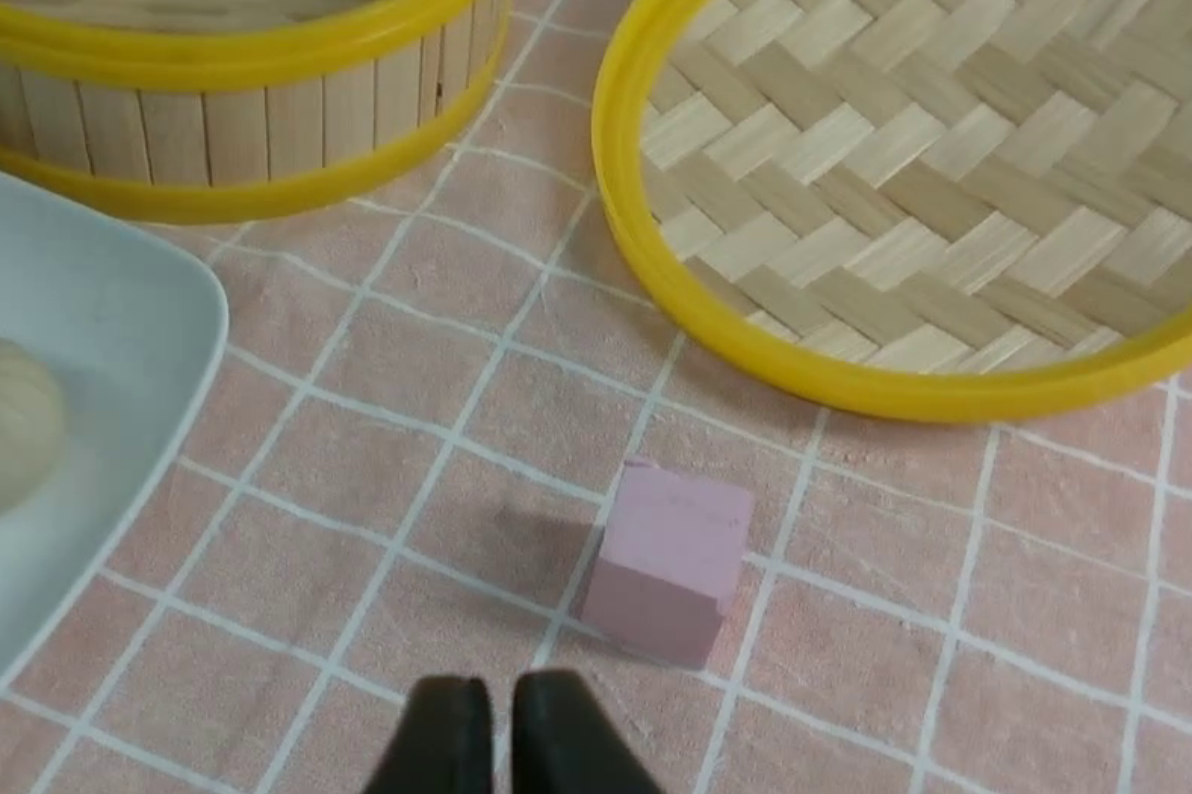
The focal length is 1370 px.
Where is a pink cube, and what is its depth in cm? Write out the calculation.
Position in the image: (661, 584)
Endpoints: (641, 651), (696, 476)
Size in the image = sqrt((696 - 641)^2 + (651 - 476)^2) = 183 px
Actual size ≈ 4.8 cm
Distance = focal length * actual size / size in the image = 1370 * 4.8 / 183 = 35.9 cm
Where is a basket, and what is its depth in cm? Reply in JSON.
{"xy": [211, 67], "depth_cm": 40.7}
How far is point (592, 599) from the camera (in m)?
0.352
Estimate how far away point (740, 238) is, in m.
0.451
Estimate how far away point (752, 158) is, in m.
0.471
